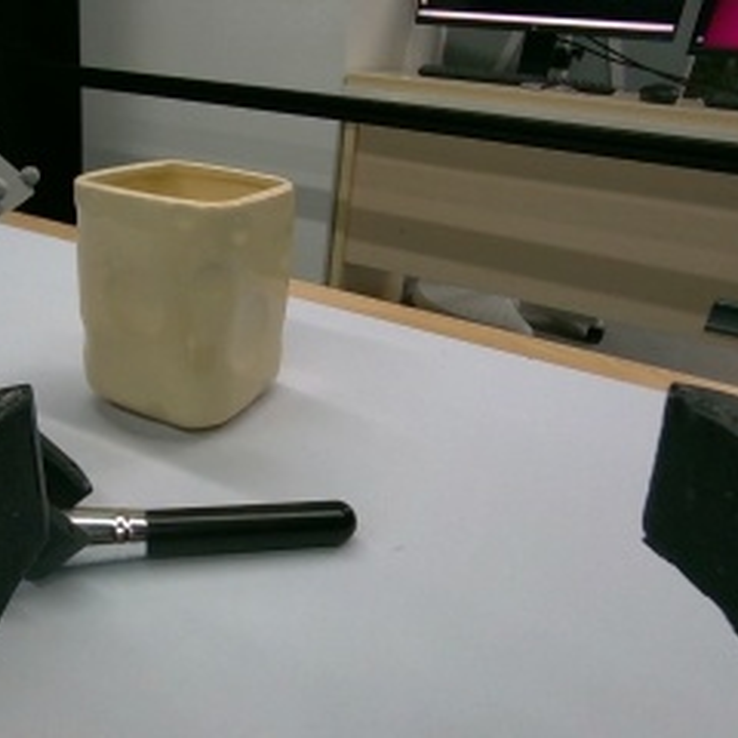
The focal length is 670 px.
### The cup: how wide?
9.5 cm

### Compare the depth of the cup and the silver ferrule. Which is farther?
The cup

